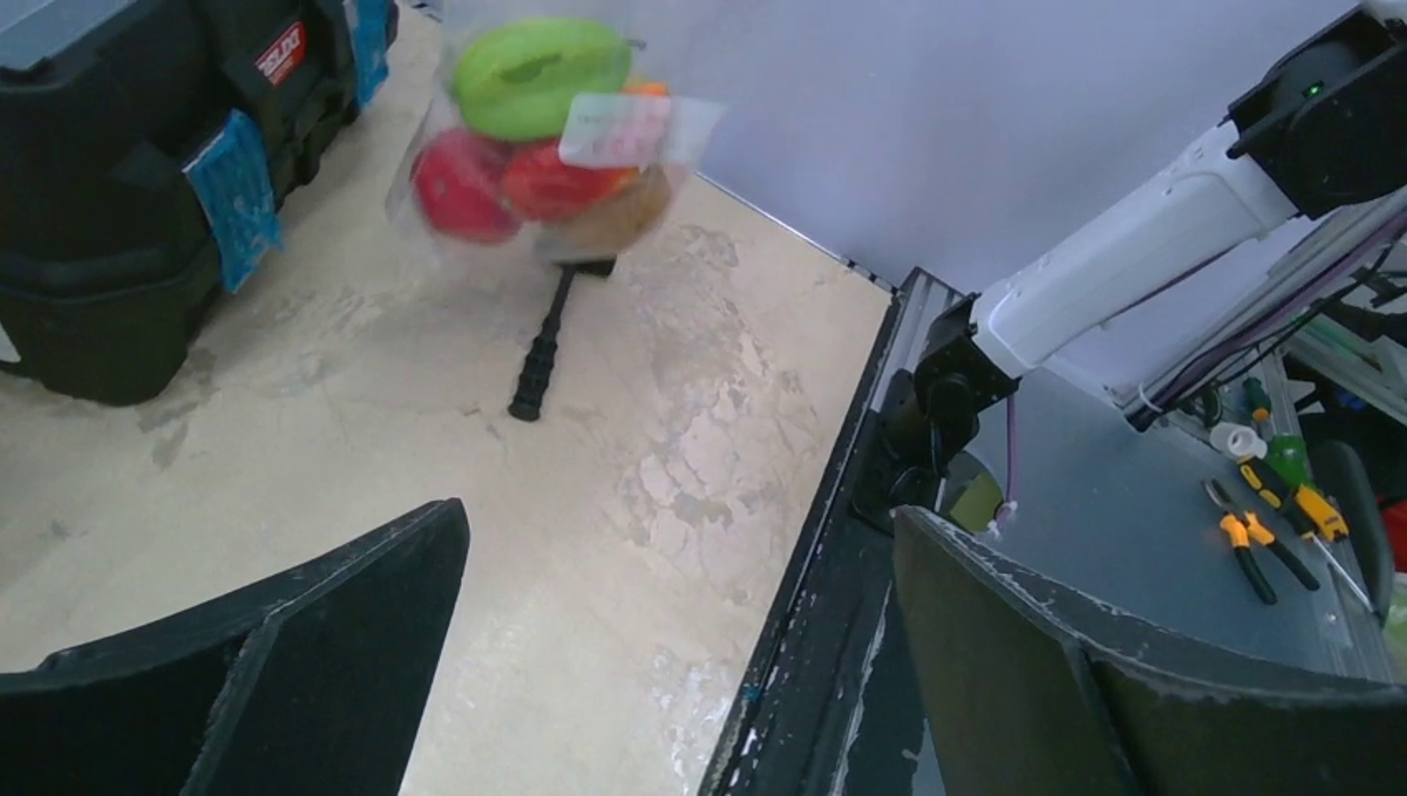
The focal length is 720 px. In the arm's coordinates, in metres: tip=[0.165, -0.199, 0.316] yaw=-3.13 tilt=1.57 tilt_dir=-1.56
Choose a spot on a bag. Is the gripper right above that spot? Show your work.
Bag: at (555, 153)
Going straight down, the gripper lands: below the picture
Error right in the picture: about -0.051 m
Error up in the picture: about 0.290 m
Picture right, in the arm's axes = (cos(yaw), sin(yaw)) = (cos(-3.13), sin(-3.13)) = (-1.000, -0.012)
Picture up, in the arm's axes = (-sin(yaw), cos(yaw)) = (0.012, -1.000)
Move = error right * picture right + error up * picture up = -0.051 * (-1.000, -0.012) + 0.290 * (0.012, -1.000) = (0.054, -0.289) m
Target = tip + move = (0.165, -0.199) + (0.054, -0.289) = (0.219, -0.488) m
Length of the move = sqrt(0.054^2 + (-0.289)^2) = 0.294 m
Lined up (within 0.02 m)? 0.294 >= 0.02, so no
